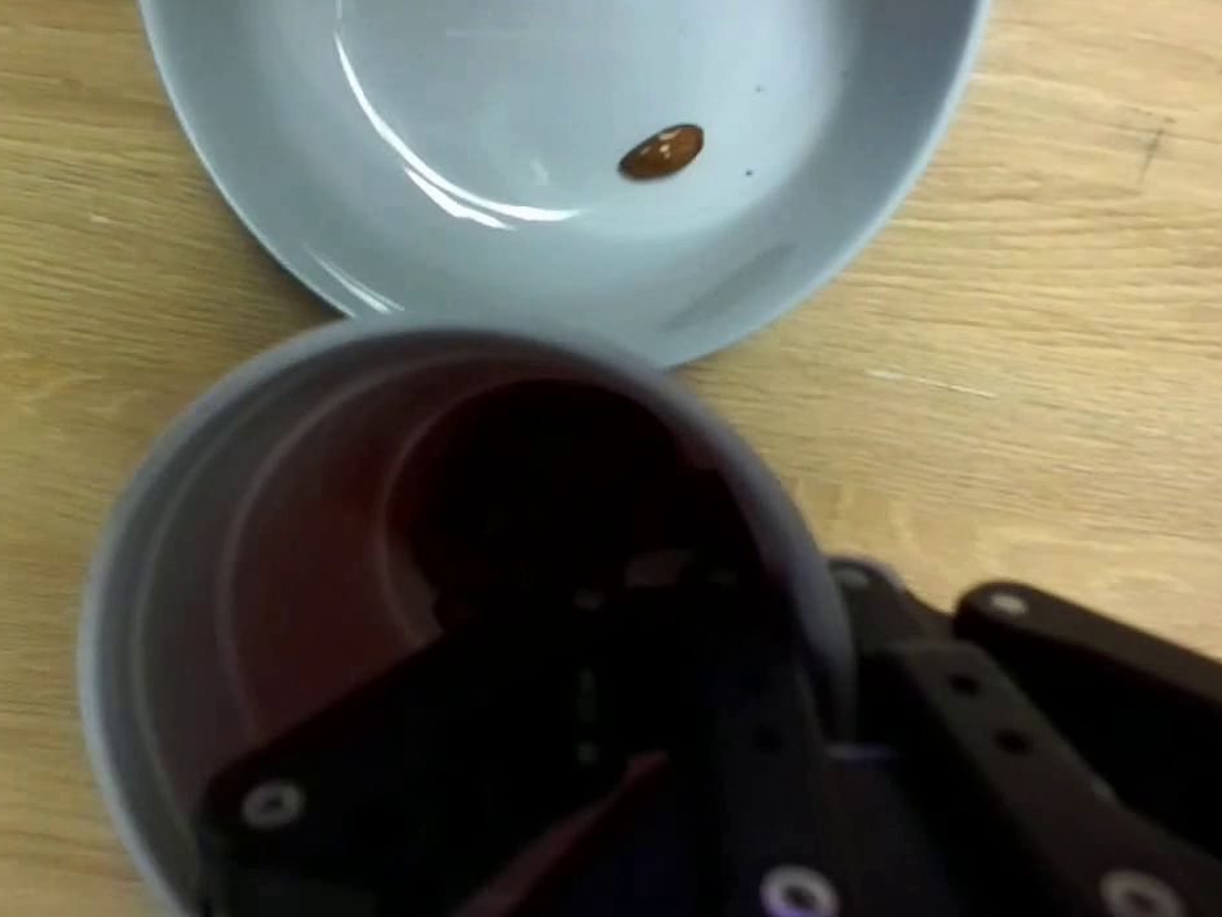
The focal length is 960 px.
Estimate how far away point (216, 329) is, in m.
0.284
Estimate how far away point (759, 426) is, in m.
0.302
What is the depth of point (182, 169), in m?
0.268
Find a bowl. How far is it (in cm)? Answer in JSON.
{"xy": [417, 111], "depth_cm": 25.9}
